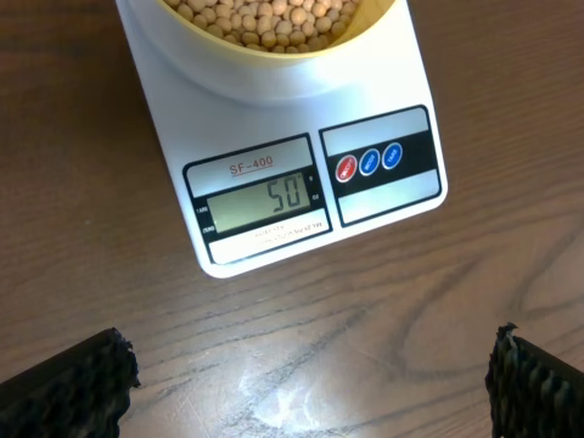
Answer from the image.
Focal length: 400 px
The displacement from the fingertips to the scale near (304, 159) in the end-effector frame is 0.2 in to the left, 0.3 in up and 5.2 in forward.
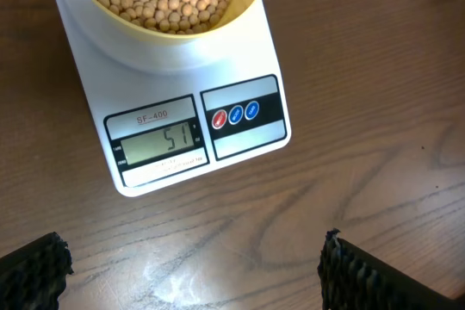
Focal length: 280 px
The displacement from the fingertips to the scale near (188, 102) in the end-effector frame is 0.3 in to the left, 0.6 in up and 5.3 in forward.
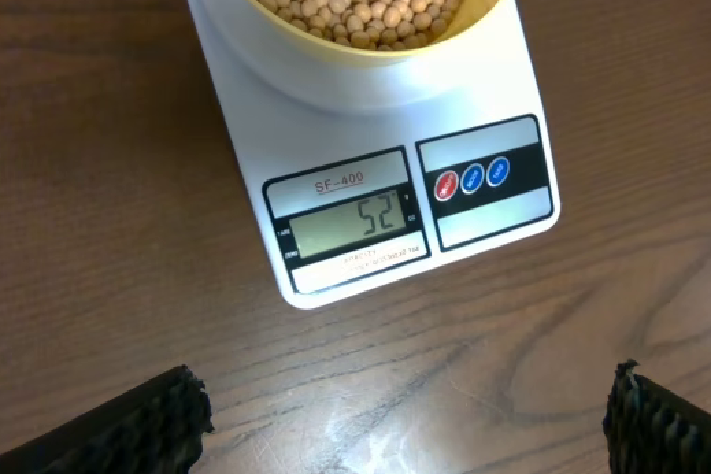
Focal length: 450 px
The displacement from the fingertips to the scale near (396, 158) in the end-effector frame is 0.3 in to the left, 0.6 in up and 5.3 in forward.
